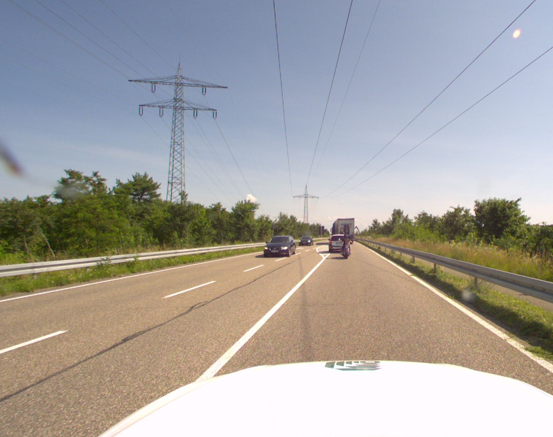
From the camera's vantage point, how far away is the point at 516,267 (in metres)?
11.0

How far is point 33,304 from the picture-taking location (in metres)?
8.93

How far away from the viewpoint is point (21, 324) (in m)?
6.90

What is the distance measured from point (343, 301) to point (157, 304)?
4.12 meters

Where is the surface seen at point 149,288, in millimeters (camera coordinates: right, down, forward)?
(-3474, 2017, 10651)

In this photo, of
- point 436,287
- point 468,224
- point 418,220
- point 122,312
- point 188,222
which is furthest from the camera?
point 418,220

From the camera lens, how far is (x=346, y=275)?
1199 cm

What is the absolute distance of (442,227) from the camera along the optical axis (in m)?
49.2

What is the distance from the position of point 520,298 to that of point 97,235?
79.4ft

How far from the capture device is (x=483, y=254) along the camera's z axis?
566 inches

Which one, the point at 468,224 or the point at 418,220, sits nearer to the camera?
the point at 468,224

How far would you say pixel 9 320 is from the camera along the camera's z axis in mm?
7368

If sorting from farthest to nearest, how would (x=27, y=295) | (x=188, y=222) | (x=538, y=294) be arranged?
(x=188, y=222)
(x=27, y=295)
(x=538, y=294)

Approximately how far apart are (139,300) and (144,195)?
56628 mm

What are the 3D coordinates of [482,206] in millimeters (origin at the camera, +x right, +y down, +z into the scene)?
(22941, -1369, 33859)

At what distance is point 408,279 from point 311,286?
327 centimetres

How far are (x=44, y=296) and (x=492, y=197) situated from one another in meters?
36.5

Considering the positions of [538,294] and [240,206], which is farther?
[240,206]

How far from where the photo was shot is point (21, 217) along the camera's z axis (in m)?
20.6

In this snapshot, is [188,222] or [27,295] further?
[188,222]

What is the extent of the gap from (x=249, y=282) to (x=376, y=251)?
720 inches

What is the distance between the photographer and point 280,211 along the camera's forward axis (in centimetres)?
6970

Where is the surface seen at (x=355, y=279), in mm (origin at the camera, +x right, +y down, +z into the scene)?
(2698, 2019, 11047)
